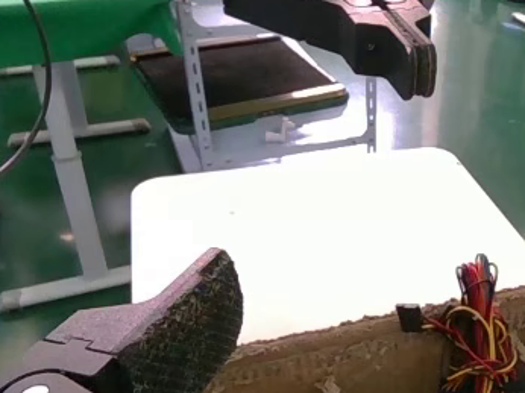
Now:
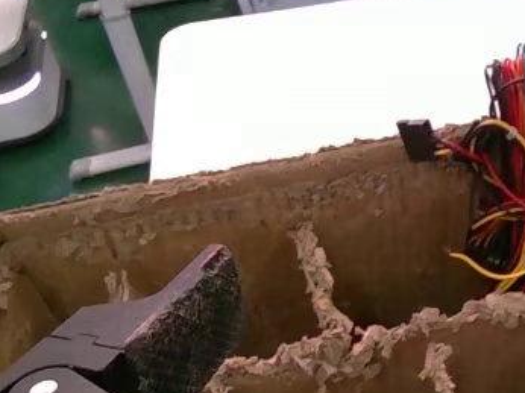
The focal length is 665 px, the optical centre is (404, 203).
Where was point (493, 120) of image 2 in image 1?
[463, 307]
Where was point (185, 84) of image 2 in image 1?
[158, 235]
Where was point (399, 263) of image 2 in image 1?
out of view
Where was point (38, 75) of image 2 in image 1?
out of view
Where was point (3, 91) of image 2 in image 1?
out of view
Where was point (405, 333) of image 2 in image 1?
out of view
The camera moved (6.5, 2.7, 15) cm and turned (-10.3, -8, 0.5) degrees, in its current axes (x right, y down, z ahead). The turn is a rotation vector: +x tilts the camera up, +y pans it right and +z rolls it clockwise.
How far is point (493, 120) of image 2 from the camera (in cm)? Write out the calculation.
Same point in image 1: (463, 307)
Lens distortion: small
Corrected for the turn = (463, 307) rotated by (10.3, 8, -0.5) degrees = (558, 186)
Shift in y = 186 - 120 = 66 px
Pixels from centre = 186 - 203 = -17 px
Depth = (focal length · move down - pixels from centre · move ahead) / shift = (665 · 2.7 - (-17) · 15) / 66 = (1795.5 - (-255)) / 66 = 2050.5 / 66 = 31.1 cm
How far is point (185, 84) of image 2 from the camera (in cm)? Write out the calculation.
Same point in image 1: (158, 235)
Lens distortion: small
Corrected for the turn = (158, 235) rotated by (10.3, 8, -0.5) degrees = (258, 118)
Shift in x = 258 - 185 = 73 px
Pixels from centre = 258 - 404 = -146 px
Depth = (focal length · move right - pixels from centre · move ahead) / shift = (665 · 6.5 - (-146) · 15) / 73 = (4322.5 - (-2190)) / 73 = 6512.5 / 73 = 89.2 cm
